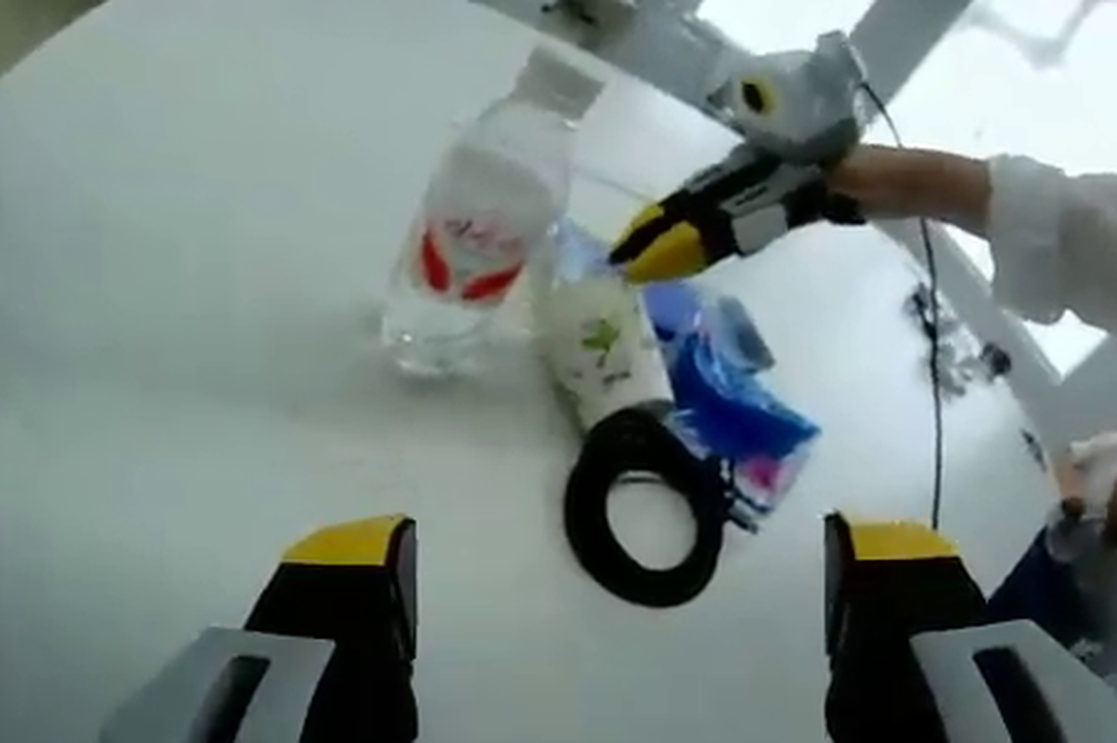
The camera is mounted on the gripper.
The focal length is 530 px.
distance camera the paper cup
I'd say 11.6 inches.
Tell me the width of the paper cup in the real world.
I'd say 2.5 inches.
